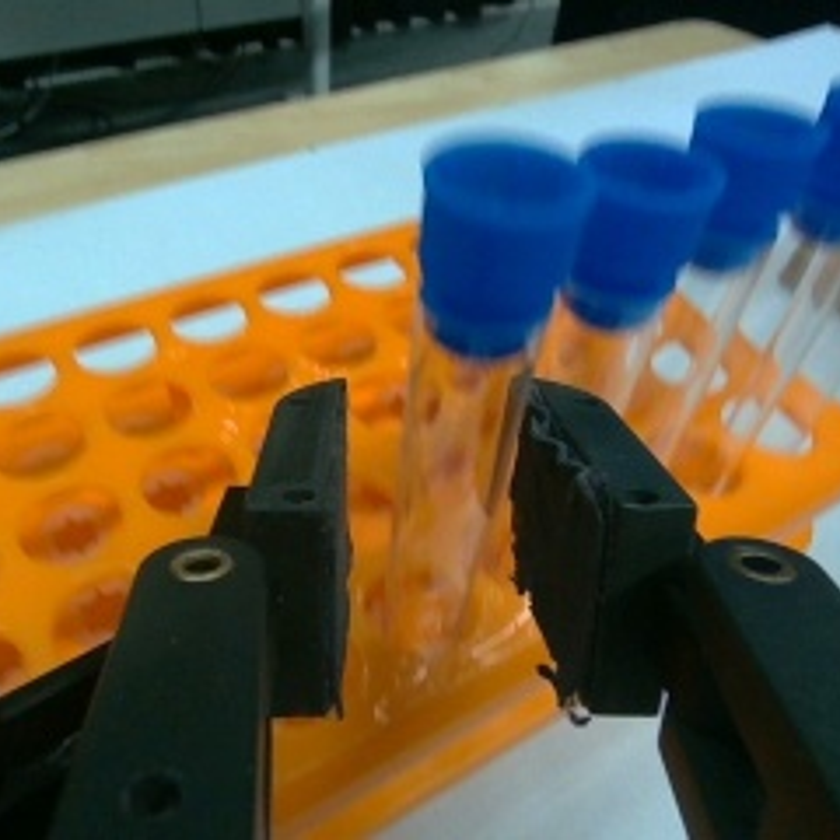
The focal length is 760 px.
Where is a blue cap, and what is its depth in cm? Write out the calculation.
Pixel: (481, 316)
Endpoints: (496, 353), (510, 140)
Size in the image = √((510 − 496)² + (353 − 140)²) = 213 px
Actual size ≈ 1.9 cm
Distance = focal length × actual size ÷ size in the image = 760 × 1.9 ÷ 213 = 6.8 cm
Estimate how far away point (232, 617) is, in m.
0.061
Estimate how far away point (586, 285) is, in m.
0.091
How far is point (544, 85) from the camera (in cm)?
46.9
